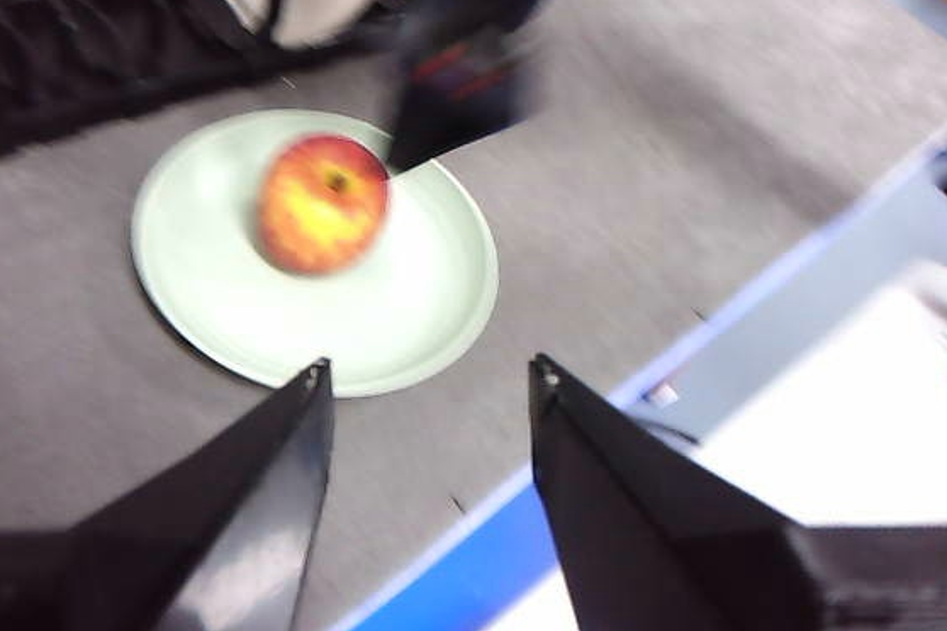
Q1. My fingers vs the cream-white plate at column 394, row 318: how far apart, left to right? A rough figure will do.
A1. The left-right offset of the cream-white plate at column 394, row 318 with respect to the end effector is 2 cm to the left.

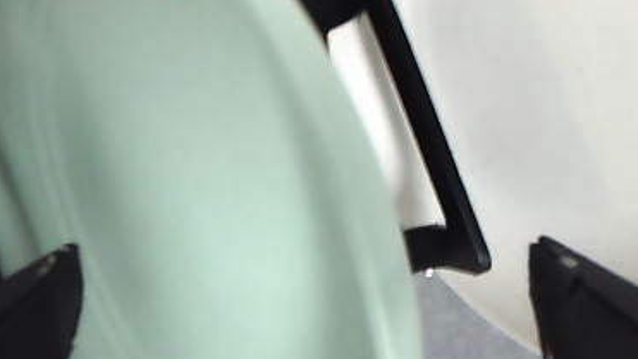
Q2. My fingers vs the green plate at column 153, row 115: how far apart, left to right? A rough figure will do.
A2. The left-right offset of the green plate at column 153, row 115 with respect to the end effector is 4 cm to the left.

